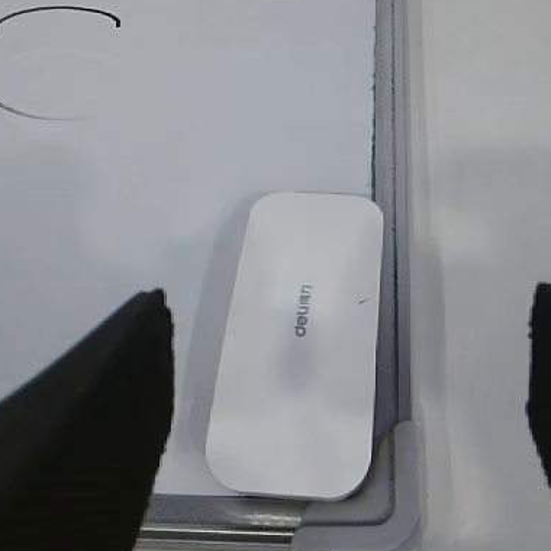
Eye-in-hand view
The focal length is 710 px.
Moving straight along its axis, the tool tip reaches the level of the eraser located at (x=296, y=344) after 5 inches.
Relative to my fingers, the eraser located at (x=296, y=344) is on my left.
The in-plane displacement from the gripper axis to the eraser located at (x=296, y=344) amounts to 1 inch left and 4 inches down.
